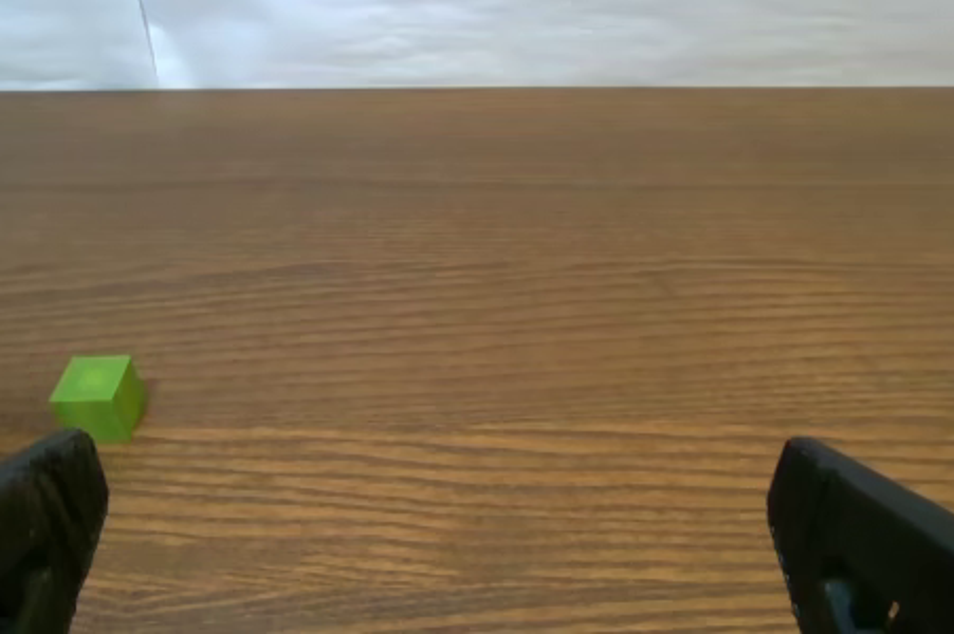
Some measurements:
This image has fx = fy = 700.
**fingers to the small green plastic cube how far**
9.3in

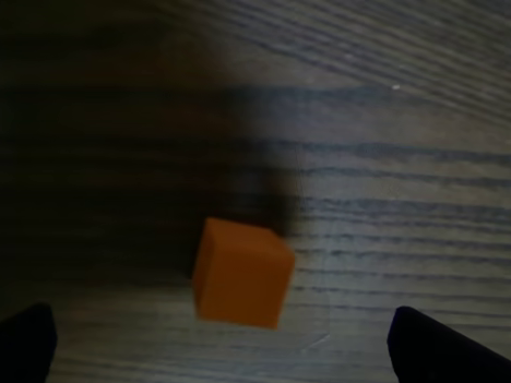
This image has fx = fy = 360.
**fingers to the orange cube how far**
0.8in

